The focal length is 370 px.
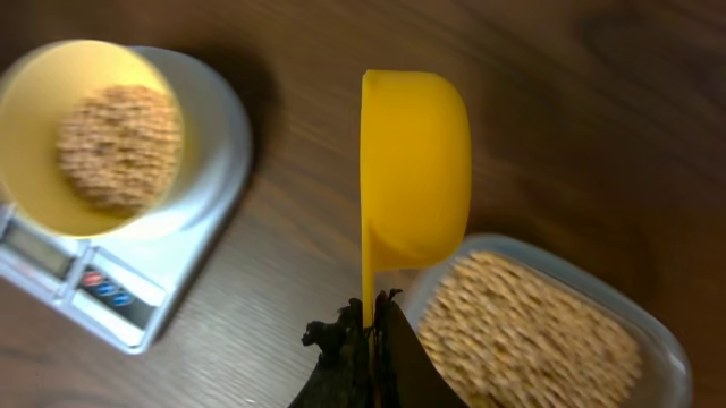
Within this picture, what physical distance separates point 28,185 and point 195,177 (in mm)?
98

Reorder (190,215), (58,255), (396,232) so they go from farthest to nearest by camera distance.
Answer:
1. (58,255)
2. (190,215)
3. (396,232)

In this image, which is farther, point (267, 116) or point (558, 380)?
point (267, 116)

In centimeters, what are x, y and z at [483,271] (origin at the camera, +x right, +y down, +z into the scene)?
(7.9, 4.4, 23.4)

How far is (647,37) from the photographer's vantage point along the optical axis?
0.29m

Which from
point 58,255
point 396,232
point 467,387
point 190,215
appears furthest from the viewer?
point 58,255

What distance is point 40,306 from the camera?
0.30 metres

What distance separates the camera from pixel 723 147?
28.1 cm

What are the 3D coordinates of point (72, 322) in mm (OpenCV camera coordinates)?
(-236, 99, 299)

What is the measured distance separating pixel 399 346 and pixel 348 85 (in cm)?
25.5

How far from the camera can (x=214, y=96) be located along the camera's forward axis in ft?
0.85

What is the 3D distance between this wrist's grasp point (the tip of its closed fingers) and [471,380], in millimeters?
170

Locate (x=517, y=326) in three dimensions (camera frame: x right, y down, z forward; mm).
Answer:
(100, 79, 232)

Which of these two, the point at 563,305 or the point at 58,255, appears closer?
the point at 563,305

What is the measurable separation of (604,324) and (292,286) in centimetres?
21.8

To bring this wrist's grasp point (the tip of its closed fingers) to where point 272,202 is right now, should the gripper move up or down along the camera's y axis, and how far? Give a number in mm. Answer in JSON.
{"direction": "up", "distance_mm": 35}

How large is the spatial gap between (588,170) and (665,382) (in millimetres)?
148

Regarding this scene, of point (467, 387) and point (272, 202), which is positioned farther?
point (272, 202)

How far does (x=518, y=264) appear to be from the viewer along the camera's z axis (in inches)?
9.06

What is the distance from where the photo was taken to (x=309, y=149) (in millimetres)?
294

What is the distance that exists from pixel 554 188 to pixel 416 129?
0.761ft

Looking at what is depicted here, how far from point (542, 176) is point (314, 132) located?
0.18m

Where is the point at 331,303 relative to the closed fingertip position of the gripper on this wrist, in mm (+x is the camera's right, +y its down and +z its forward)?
(-22, 45, 195)

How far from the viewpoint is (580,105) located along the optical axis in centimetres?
28.6

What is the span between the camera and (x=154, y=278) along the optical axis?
27.5 centimetres

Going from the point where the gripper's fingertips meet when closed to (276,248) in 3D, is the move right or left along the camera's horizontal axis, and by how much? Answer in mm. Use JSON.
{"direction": "left", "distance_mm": 66}

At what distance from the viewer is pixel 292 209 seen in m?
0.29
